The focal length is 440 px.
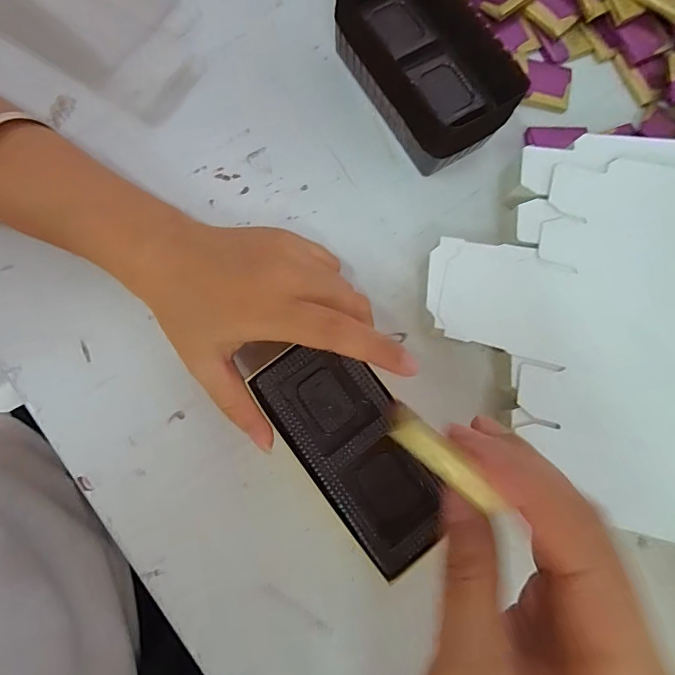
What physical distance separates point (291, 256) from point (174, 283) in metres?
0.057

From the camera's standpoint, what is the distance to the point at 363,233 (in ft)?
0.865

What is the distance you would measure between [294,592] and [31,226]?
231 mm

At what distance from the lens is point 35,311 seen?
241 mm

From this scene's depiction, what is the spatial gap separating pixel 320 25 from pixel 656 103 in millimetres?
227

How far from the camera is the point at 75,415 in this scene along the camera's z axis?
23.6 centimetres

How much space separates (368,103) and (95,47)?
177 millimetres

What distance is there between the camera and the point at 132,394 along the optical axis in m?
0.240

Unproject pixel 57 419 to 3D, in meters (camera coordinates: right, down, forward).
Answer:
(-0.152, 0.044, 0.235)

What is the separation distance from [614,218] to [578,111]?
0.297 feet

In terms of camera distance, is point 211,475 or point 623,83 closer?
point 211,475

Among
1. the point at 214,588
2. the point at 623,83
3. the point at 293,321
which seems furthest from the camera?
the point at 623,83

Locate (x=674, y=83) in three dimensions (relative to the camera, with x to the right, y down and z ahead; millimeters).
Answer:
(217, -164, 280)

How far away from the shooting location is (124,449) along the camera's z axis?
0.775 ft

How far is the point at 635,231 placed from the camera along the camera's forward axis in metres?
0.245

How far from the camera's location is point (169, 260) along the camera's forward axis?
207mm

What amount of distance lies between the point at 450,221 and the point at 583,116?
118mm

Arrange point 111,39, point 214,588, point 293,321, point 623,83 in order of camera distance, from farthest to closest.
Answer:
point 623,83 → point 111,39 → point 214,588 → point 293,321

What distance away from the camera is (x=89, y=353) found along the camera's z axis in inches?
9.46

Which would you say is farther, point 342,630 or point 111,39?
point 111,39

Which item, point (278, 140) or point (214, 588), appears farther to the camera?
point (278, 140)

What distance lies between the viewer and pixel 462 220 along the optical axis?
0.272 metres

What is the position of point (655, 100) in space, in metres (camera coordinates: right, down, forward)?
(0.209, -0.157, 0.287)
